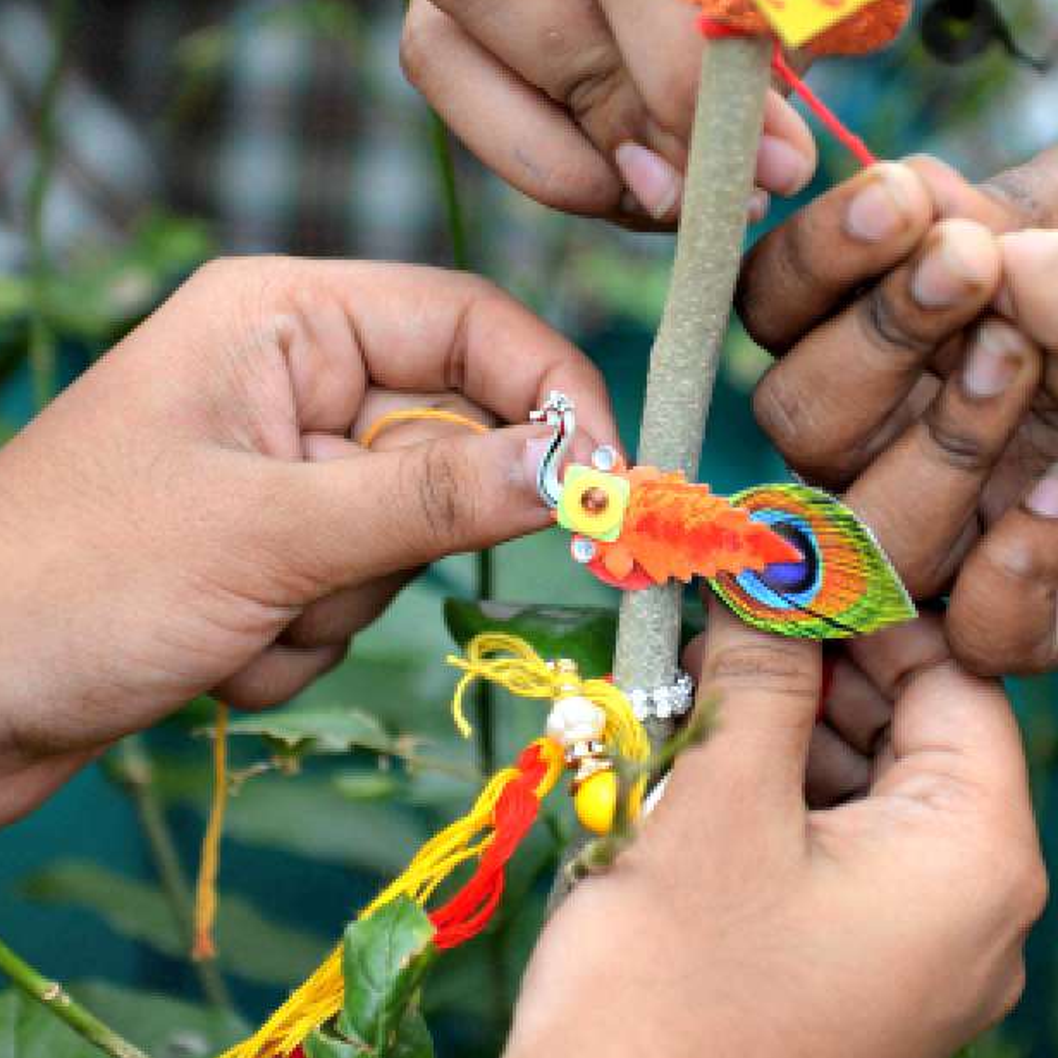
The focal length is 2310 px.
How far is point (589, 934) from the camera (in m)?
0.357
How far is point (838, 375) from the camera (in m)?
0.399
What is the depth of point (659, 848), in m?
0.368
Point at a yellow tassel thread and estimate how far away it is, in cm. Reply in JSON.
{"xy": [315, 988], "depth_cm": 39.4}
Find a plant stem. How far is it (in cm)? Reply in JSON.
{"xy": [694, 322], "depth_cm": 38.4}
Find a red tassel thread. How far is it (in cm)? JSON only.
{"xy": [444, 938], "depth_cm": 40.1}
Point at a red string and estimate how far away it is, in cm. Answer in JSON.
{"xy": [799, 88], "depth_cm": 38.9}
